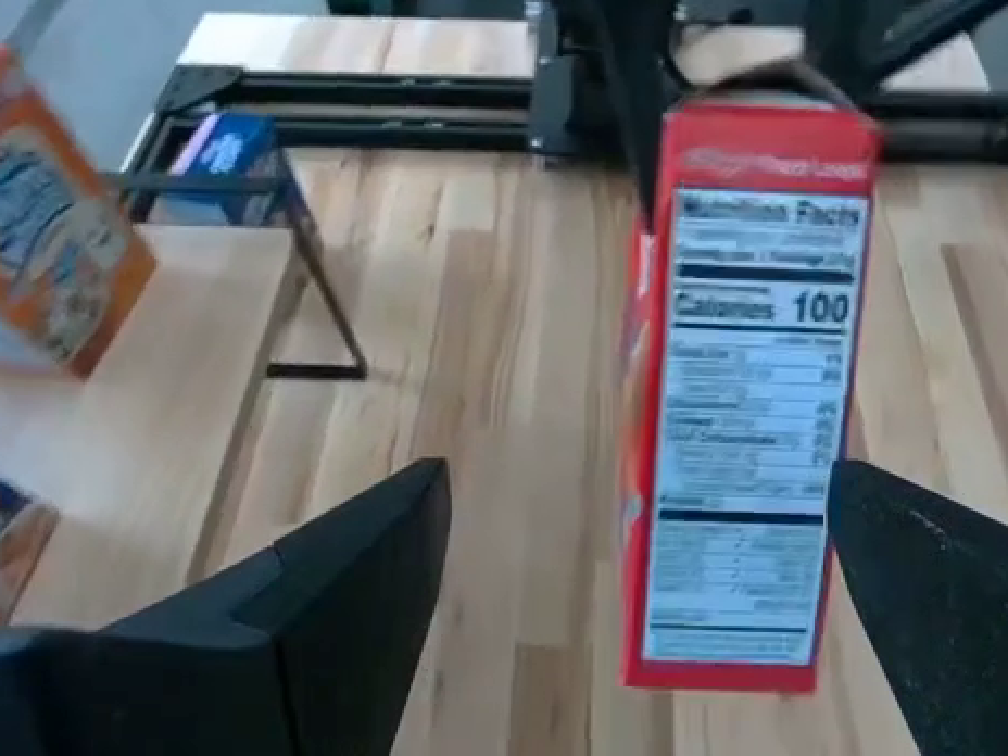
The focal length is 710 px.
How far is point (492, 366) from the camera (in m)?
0.494
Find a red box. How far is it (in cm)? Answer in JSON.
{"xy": [746, 268], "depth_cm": 13.3}
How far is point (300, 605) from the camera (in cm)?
6.2
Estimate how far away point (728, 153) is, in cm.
12.8
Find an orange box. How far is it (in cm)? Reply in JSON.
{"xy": [18, 257], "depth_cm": 26.8}
